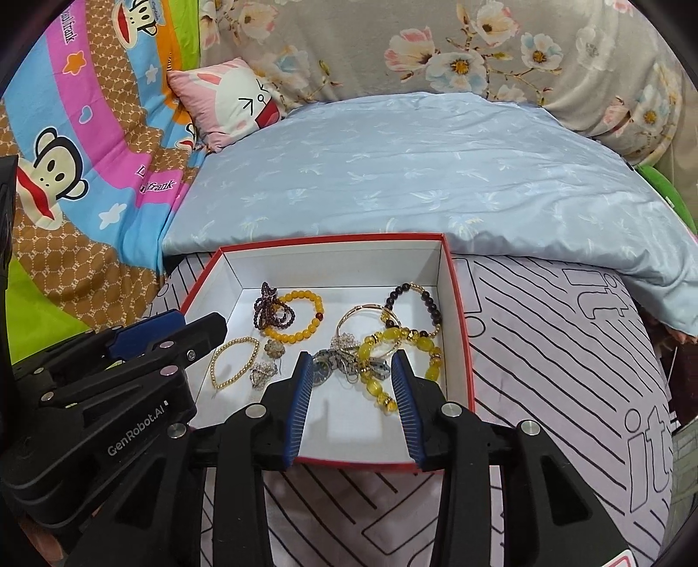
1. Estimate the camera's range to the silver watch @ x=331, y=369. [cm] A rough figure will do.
Maybe 22 cm.
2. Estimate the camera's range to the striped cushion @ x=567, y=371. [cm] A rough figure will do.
Maybe 18 cm.
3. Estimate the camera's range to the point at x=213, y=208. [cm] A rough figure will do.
Maybe 39 cm.
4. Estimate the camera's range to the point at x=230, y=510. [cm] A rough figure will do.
Maybe 4 cm.
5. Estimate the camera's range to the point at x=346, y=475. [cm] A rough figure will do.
Maybe 16 cm.
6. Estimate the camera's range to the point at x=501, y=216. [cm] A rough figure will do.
Maybe 28 cm.
